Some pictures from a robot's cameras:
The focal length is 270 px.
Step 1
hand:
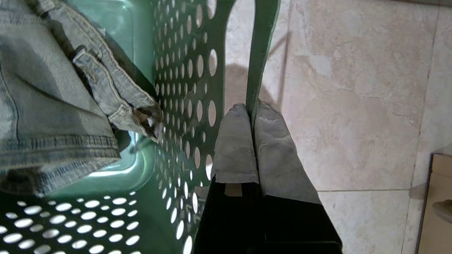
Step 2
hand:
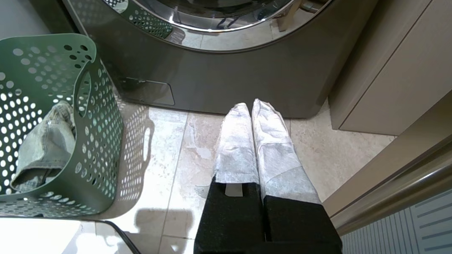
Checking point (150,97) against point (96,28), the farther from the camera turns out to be point (150,97).
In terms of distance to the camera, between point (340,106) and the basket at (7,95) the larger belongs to point (340,106).
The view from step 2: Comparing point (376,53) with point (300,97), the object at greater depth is point (300,97).
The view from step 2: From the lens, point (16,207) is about 53.5 cm away.
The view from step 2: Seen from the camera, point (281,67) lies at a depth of 67.0 cm.
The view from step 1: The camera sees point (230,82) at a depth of 46.9 cm.
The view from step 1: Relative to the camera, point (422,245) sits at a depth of 62.5 cm.
